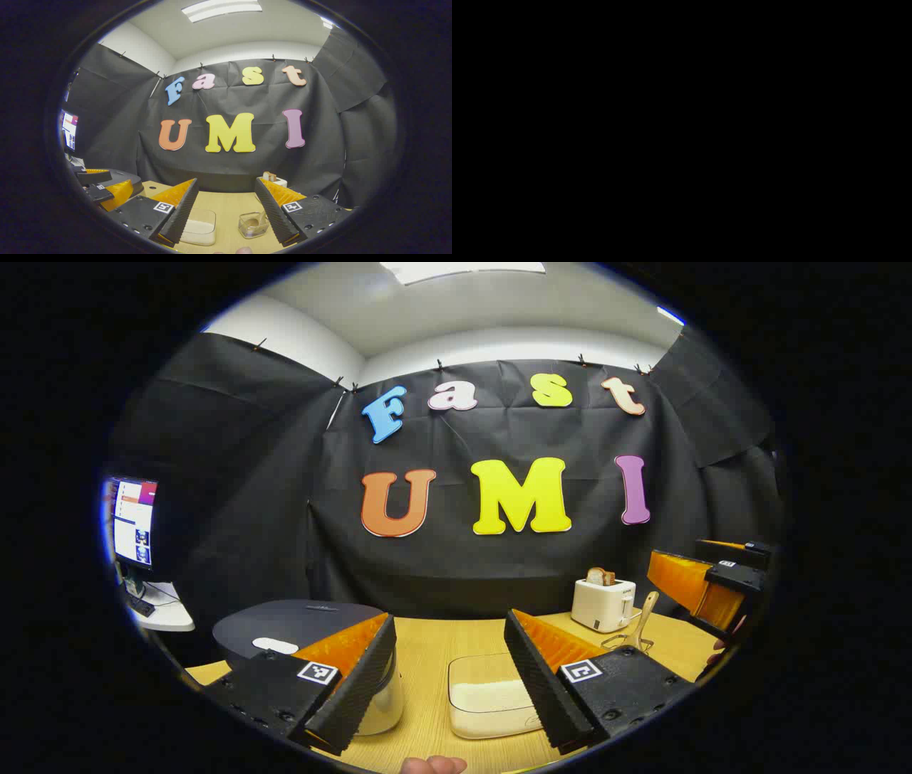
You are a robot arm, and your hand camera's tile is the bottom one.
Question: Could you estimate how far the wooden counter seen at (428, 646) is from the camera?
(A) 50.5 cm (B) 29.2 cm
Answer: A

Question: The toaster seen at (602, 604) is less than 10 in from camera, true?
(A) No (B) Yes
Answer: A

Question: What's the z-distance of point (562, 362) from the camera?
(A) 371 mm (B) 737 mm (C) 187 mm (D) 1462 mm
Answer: B

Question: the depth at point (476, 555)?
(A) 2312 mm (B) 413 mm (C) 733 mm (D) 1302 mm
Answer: C

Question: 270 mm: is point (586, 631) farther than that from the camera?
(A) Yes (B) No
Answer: A

